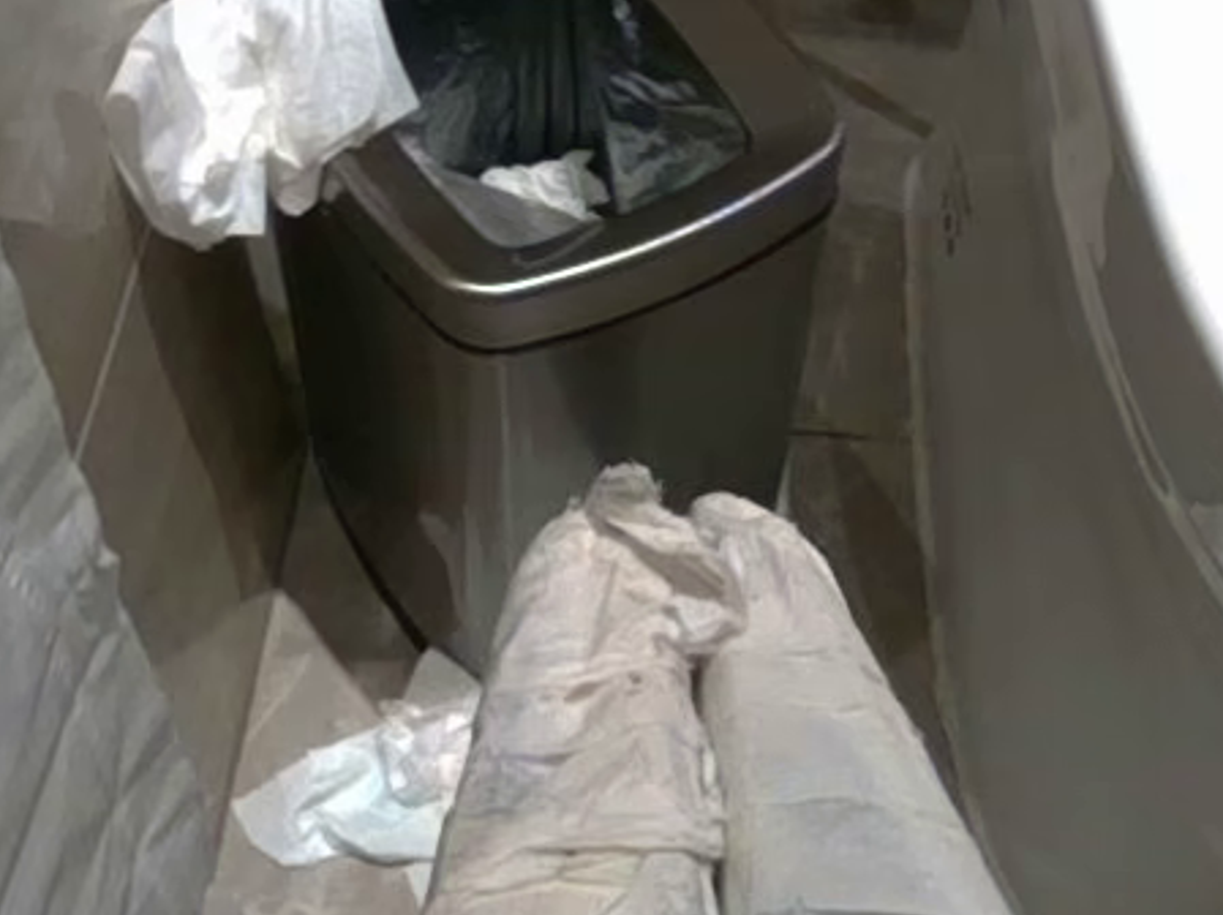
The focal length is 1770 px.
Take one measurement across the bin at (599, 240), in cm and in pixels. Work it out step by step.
True size ≈ 22.6 cm
Opposite edges: (289, 299), (835, 196)
Apparent size = sqrt((835 - 289)^2 + (299 - 196)^2) = 556 px
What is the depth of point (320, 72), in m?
0.658
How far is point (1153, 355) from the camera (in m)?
0.477
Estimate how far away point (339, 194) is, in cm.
66.2
